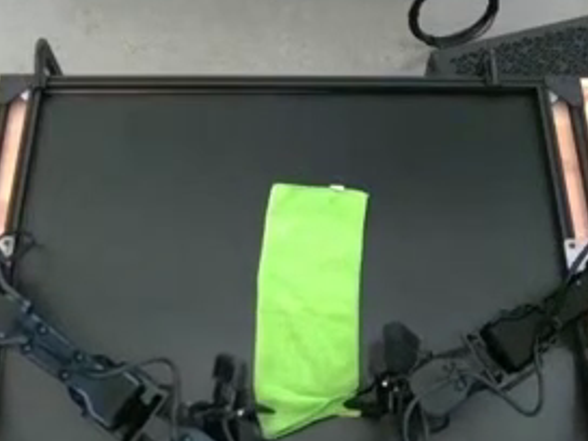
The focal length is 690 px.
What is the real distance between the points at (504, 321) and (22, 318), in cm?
53.4
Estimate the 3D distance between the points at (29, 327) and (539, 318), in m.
0.548
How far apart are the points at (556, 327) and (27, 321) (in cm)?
55.9
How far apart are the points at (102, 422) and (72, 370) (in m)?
0.079
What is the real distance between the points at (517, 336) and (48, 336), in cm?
52.1
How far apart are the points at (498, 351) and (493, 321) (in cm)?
3.7
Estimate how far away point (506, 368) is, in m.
0.817
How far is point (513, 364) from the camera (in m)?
0.808
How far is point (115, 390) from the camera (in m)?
0.775
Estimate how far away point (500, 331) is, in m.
0.814
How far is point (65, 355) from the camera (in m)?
0.727
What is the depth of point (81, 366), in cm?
74.3
